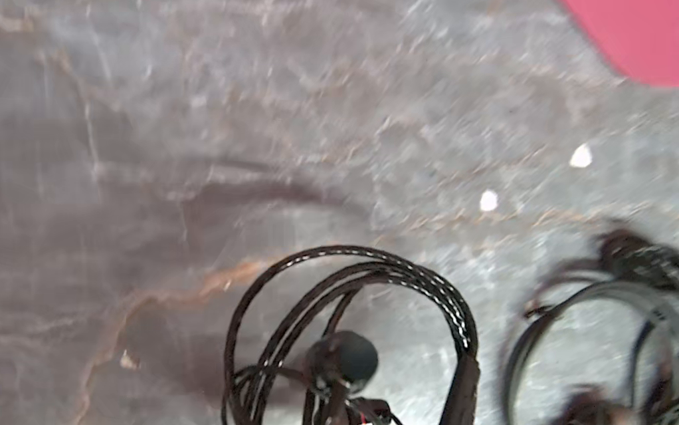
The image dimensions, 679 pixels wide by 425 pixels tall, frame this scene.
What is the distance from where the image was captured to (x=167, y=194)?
0.484ft

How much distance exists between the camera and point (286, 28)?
0.541 ft

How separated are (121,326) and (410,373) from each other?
0.342 ft

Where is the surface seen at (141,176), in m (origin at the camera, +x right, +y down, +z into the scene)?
(-0.067, -0.011, 0.145)

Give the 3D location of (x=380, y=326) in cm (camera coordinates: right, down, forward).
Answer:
(1.4, 4.0, 16.7)

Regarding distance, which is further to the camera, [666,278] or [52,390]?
[666,278]

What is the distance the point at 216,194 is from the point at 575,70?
15.9 cm

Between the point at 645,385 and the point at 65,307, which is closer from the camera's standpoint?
the point at 65,307

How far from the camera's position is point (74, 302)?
136 millimetres

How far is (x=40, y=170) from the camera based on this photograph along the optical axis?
0.136 m

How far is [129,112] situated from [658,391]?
23.9 cm

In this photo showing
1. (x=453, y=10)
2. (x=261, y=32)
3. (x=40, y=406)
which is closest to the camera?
(x=40, y=406)

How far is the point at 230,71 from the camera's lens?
0.517 feet

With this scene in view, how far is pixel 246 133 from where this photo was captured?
0.157 meters

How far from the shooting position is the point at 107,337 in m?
0.138

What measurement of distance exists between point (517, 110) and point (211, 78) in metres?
0.123

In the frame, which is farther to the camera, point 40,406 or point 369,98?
point 369,98

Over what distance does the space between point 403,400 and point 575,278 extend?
8.9 cm

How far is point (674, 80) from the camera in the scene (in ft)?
0.624

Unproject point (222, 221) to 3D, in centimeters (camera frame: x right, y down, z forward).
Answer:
(-4.1, 0.3, 15.2)

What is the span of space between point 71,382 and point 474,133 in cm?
16.8

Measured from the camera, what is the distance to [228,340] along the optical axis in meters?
0.144

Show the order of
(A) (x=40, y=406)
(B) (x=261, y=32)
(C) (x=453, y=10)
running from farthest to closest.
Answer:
(C) (x=453, y=10) > (B) (x=261, y=32) > (A) (x=40, y=406)
